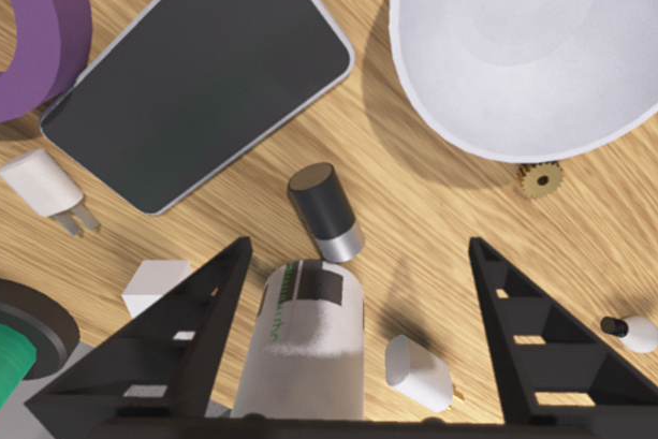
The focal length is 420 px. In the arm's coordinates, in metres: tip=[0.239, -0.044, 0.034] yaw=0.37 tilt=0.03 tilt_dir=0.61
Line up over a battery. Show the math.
Battery: at (327, 211)
Going straight down, the gripper lands at: (360, 136)
Offset right in the picture ≈ -0.017 m
Offset up in the picture ≈ -0.029 m
Picture right, in the arm's axes = (cos(yaw), sin(yaw)) = (cos(0.37), sin(0.37)) = (0.932, 0.362)
Picture up, in the arm's axes = (-sin(yaw), cos(yaw)) = (-0.362, 0.932)
Move = offset right · picture right + offset up · picture up = -0.017 · (0.932, 0.362) + (-0.029) · (-0.362, 0.932) = (-0.005, -0.033) m
Goal = tip + move = (0.239, -0.044) + (-0.005, -0.033) = (0.234, -0.077) m
Length of the move = √((-0.005)² + (-0.033)²) = 0.033 m
Already lined up (within 0.02 m)? 0.033 ≥ 0.02, so no
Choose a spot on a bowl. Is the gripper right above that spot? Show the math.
Bowl: at (556, 35)
Going straight down, the gripper lands at: (360, 136)
Offset right in the picture ≈ 0.088 m
Offset up in the picture ≈ 0.049 m
Picture right, in the arm's axes = (cos(yaw), sin(yaw)) = (cos(0.37), sin(0.37)) = (0.932, 0.362)
Picture up, in the arm's axes = (-sin(yaw), cos(yaw)) = (-0.362, 0.932)
Move = offset right · picture right + offset up · picture up = 0.088 · (0.932, 0.362) + 0.049 · (-0.362, 0.932) = (0.064, 0.078) m
Goal = tip + move = (0.239, -0.044) + (0.064, 0.078) = (0.303, 0.034) m
Length of the move = √(0.064² + 0.078²) = 0.101 m
Lined up (within 0.02 m)? 0.101 ≥ 0.02, so no
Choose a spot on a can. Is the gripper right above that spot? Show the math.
Can: at (306, 346)
Going straight down, the gripper lands at: (360, 136)
Offset right in the picture ≈ -0.028 m
Offset up in the picture ≈ -0.080 m
Picture right, in the arm's axes = (cos(yaw), sin(yaw)) = (cos(0.37), sin(0.37)) = (0.932, 0.362)
Picture up, in the arm's axes = (-sin(yaw), cos(yaw)) = (-0.362, 0.932)
Move = offset right · picture right + offset up · picture up = -0.028 · (0.932, 0.362) + (-0.080) · (-0.362, 0.932) = (0.003, -0.085) m
Goal = tip + move = (0.239, -0.044) + (0.003, -0.085) = (0.242, -0.129) m
Length of the move = √(0.003² + (-0.085)²) = 0.085 m
Lined up (within 0.02 m)? 0.085 ≥ 0.02, so no
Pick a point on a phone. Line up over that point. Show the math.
Phone: at (201, 74)
Going straight down, the gripper lands at: (360, 136)
Offset right in the picture ≈ -0.070 m
Offset up in the picture ≈ 0.037 m
Picture right, in the arm's axes = (cos(yaw), sin(yaw)) = (cos(0.37), sin(0.37)) = (0.932, 0.362)
Picture up, in the arm's axes = (-sin(yaw), cos(yaw)) = (-0.362, 0.932)
Move = offset right · picture right + offset up · picture up = -0.070 · (0.932, 0.362) + 0.037 · (-0.362, 0.932) = (-0.079, 0.009) m
Goal = tip + move = (0.239, -0.044) + (-0.079, 0.009) = (0.160, -0.035) m
Length of the move = √((-0.079)² + 0.009²) = 0.080 m
Already lined up (within 0.02 m)? 0.080 ≥ 0.02, so no
